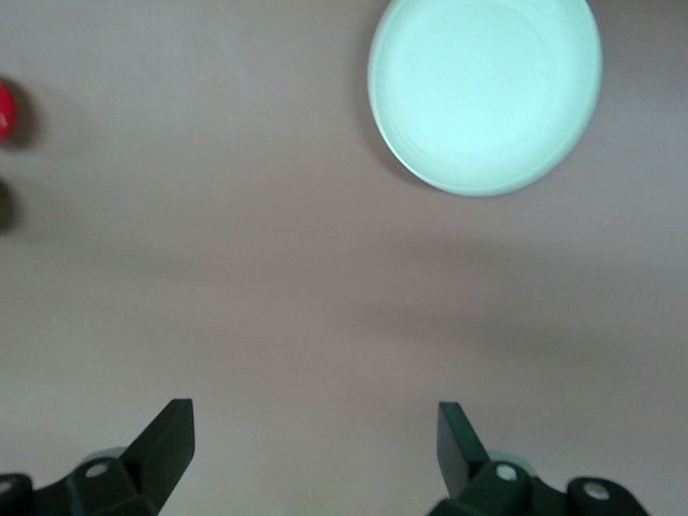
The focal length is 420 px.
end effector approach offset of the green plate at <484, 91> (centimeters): 29.3
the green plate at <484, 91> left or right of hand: right
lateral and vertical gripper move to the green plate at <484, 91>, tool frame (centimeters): 15.8 right, 20.3 up
